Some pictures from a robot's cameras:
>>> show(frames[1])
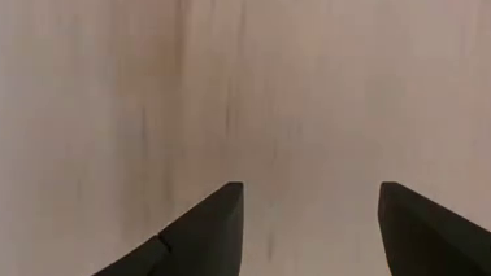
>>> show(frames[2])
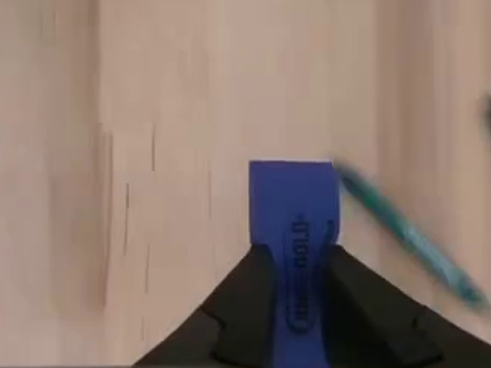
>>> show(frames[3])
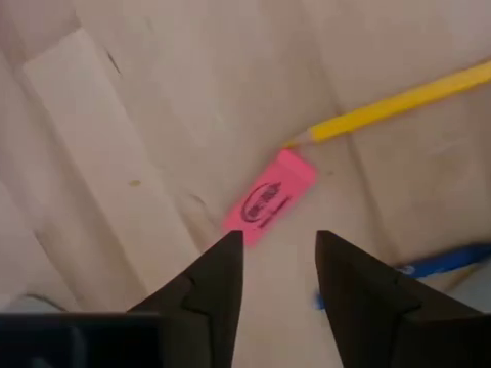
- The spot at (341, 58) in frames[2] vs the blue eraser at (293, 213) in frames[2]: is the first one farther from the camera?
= yes
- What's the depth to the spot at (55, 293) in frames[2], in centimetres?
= 19.4
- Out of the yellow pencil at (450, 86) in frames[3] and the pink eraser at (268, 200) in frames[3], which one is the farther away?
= pink eraser
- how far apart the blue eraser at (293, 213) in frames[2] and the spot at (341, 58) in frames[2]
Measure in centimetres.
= 12.1
